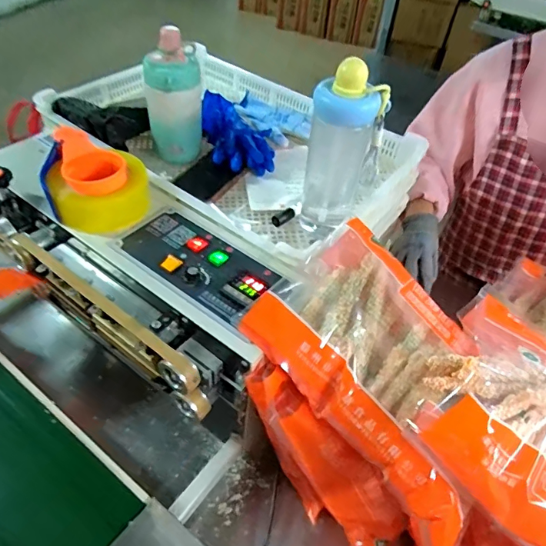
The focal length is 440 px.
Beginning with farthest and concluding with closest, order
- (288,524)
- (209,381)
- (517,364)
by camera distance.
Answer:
1. (288,524)
2. (209,381)
3. (517,364)

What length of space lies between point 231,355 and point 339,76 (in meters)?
0.348

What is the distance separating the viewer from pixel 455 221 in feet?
3.177

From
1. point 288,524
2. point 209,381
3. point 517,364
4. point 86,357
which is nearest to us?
point 517,364

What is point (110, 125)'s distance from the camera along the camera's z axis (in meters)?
0.676

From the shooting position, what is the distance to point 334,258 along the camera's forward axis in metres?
0.547

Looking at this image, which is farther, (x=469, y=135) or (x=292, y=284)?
(x=469, y=135)

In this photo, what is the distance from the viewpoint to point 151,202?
0.620m

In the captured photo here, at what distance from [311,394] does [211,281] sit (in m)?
0.177

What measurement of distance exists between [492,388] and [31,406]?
606 mm

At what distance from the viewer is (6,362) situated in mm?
606

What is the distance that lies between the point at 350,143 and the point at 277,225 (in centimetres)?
16.2

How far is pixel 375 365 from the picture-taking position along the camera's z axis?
47.4 cm

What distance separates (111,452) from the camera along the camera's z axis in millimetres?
652

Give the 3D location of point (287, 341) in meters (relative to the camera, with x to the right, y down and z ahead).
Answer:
(0.015, 0.074, 0.483)

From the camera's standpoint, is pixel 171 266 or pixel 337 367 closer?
pixel 337 367

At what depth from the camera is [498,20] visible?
2266mm

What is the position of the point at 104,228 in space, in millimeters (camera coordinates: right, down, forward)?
(-226, -59, 593)

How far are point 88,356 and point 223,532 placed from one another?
1.363ft

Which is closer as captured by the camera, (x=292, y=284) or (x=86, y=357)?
(x=292, y=284)

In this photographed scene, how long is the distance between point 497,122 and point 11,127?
51.05 inches

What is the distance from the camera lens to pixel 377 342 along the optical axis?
48.7cm

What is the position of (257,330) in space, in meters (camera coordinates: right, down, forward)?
(-0.017, 0.063, 0.492)
